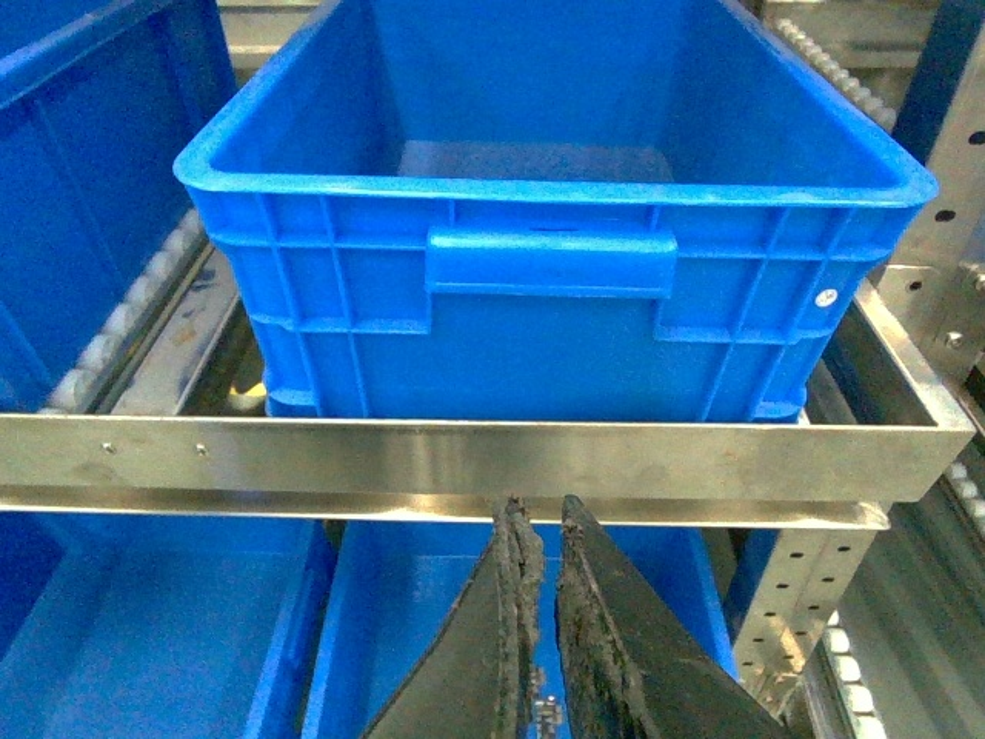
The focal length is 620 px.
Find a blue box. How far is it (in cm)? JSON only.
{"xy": [504, 208], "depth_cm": 25.2}
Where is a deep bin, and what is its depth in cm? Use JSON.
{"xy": [207, 591], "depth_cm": 84.5}
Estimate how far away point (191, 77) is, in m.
0.57
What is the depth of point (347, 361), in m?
0.32
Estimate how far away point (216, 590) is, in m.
0.85
